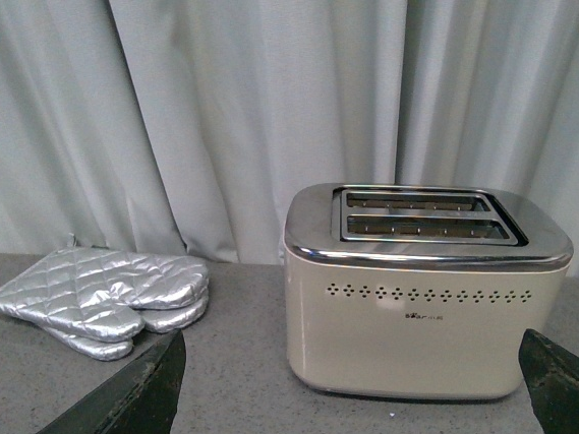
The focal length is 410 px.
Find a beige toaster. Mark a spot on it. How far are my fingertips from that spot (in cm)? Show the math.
Where the fingertips would meet: pixel (343, 339), depth ≈ 10.0 cm
Beige toaster: pixel (418, 287), depth ≈ 33.1 cm
Forward = object depth − fingertip depth = 33.1 − 10.0 = 23.1 cm
Right of the fingertips ≈ 7.9 cm
Down from the fingertips ≈ 0.9 cm
Total distance = √(forward² + right² + down²) = √(23.1² + 7.9² + 0.9²) = 24.4 cm
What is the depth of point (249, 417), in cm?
40.2
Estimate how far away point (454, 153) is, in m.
0.58
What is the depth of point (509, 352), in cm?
37.1
